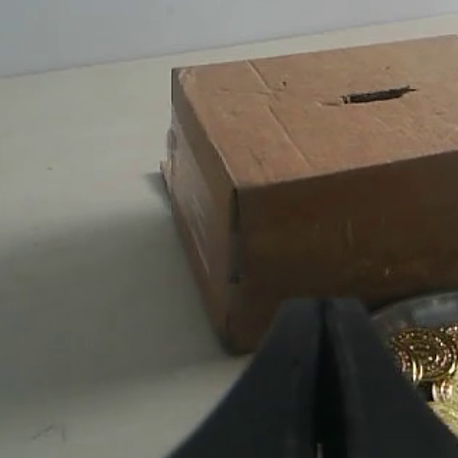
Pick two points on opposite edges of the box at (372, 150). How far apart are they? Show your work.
Actual size ~ 15.8 cm
Edge pixels: (349, 47), (405, 294)
Size in the image = sqrt((405 - 349)**2 + (294 - 47)**2) = 253 px
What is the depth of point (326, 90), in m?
0.398
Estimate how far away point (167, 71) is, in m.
0.652
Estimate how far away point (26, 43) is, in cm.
62.0
